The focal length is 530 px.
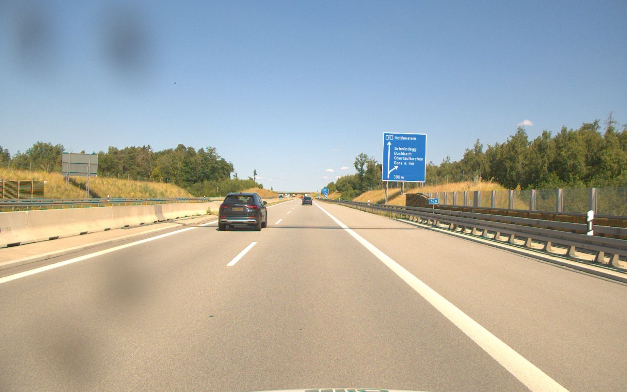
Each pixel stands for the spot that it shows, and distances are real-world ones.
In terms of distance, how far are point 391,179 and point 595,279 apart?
179ft

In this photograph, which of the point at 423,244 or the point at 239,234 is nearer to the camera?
the point at 423,244

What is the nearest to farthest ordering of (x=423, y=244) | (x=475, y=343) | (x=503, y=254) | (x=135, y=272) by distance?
1. (x=475, y=343)
2. (x=135, y=272)
3. (x=503, y=254)
4. (x=423, y=244)

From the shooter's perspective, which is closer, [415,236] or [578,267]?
[578,267]

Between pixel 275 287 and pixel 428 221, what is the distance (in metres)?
21.8

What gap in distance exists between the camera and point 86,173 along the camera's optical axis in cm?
5811

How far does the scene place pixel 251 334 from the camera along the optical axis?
585cm

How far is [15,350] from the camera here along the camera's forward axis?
17.2 ft

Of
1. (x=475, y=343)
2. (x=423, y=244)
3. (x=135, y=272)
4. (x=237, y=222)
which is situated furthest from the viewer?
(x=237, y=222)

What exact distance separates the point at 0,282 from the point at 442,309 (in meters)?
7.43

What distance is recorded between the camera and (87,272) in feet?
33.5

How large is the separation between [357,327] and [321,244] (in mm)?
10556

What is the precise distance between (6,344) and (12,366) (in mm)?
877

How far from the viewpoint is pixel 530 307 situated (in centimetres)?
744

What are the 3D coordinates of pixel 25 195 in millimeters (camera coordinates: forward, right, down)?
(41202, -22864, 194)

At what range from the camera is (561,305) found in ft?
24.8

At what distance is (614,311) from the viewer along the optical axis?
7.19m

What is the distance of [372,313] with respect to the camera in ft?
22.8

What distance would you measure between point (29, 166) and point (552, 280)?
218 feet

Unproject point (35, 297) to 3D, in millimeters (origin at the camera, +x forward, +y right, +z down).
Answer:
(7871, -4222, 1489)

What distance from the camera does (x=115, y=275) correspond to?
32.8 feet

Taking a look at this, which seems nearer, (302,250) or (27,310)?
(27,310)

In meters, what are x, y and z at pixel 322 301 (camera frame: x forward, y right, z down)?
(7.70, 0.05, 1.51)
